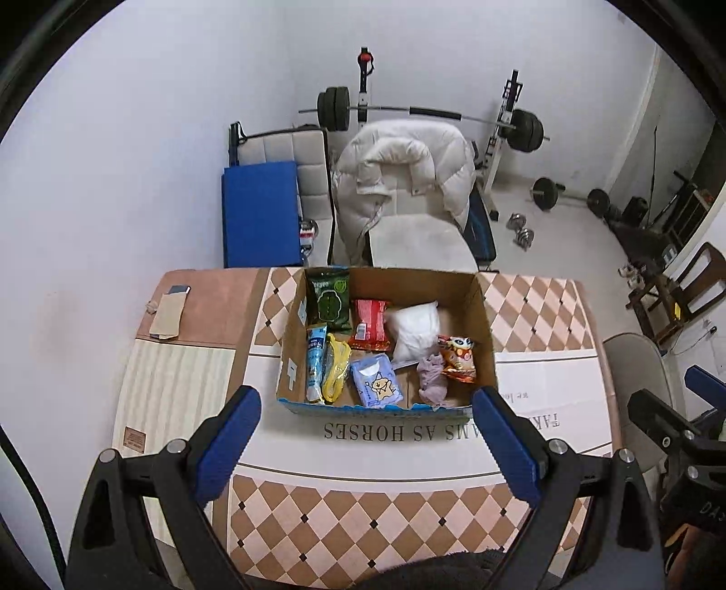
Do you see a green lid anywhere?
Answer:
no
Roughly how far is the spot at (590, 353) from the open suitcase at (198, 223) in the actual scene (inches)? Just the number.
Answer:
not in frame
